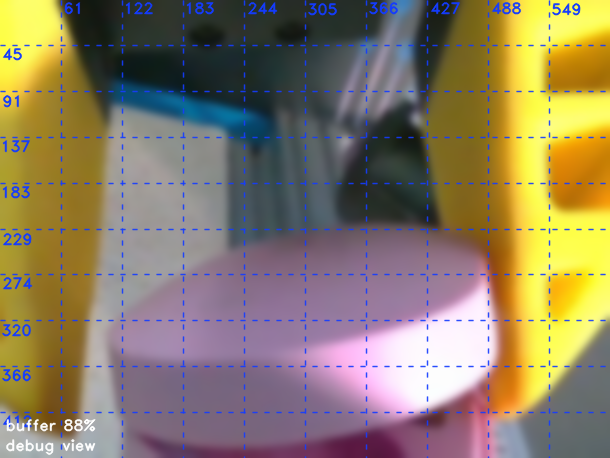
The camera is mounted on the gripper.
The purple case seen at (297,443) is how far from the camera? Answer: Looks like 6.5 cm.
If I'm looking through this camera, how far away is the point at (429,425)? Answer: It's roughly 7.7 cm from the lens.
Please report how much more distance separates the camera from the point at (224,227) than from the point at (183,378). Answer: The point at (224,227) sits 48.1 cm further back.
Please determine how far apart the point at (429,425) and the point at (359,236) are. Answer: Roughly 2.6 cm.
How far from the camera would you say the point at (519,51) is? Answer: 8.7 cm, roughly.
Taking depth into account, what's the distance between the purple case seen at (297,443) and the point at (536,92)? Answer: About 4.8 cm apart.
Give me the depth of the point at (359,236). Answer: 9.5 cm.
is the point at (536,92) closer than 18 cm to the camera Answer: Yes.
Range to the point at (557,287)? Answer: Roughly 9.0 cm.
